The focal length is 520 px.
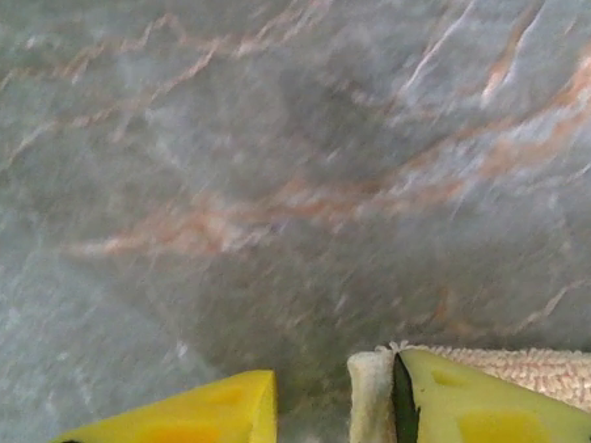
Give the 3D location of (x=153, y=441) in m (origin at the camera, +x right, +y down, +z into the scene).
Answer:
(-0.018, 0.028, 0.069)

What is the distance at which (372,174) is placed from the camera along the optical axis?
0.089 m

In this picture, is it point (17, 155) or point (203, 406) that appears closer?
point (203, 406)

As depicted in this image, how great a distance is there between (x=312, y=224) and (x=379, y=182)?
0.014 metres

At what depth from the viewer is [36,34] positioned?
0.091 metres

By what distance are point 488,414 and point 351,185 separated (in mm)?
42

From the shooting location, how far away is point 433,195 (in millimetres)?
89

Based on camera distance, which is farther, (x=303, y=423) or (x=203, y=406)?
(x=303, y=423)

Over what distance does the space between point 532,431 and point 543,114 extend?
50 mm

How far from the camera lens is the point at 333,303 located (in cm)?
9.5

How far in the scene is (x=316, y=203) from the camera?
91 millimetres

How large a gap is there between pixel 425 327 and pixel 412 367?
1.4 centimetres

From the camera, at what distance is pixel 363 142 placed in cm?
8.8

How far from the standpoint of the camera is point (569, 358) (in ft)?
0.298

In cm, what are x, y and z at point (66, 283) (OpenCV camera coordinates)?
(-4.3, 1.2, 10.1)

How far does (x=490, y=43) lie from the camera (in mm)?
82

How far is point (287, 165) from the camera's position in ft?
0.297

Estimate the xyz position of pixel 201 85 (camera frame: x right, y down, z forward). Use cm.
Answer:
(-1.6, -2.4, 9.0)

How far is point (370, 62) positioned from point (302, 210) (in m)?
0.028
